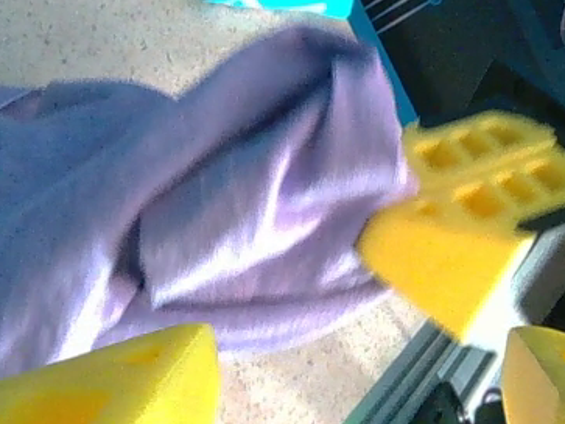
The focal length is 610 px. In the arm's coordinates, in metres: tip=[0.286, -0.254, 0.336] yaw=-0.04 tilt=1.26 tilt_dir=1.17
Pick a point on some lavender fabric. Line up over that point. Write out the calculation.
Lavender fabric: pixel (153, 195)
Spot straight below the gripper: left of the picture
Offset right in the picture: about -0.016 m (measured in the arm's xy plane; from this camera angle, the point appears right of the landing spot)
Offset up in the picture: about 0.041 m
Picture right, in the arm's axes = (cos(yaw), sin(yaw)) = (cos(-0.04), sin(-0.04)) = (0.999, -0.040)
Picture up, in the arm's axes = (-sin(yaw), cos(yaw)) = (0.040, 0.999)
Move = offset right * picture right + offset up * picture up = -0.016 * (0.999, -0.040) + 0.041 * (0.040, 0.999) = (-0.014, 0.042) m
New position = tip + move = (0.286, -0.254) + (-0.014, 0.042) = (0.272, -0.212) m
Length of the move = sqrt((-0.014)^2 + 0.042^2) = 0.044 m
Lined up before moving (within 0.02 m)? 0.044 >= 0.02, so no
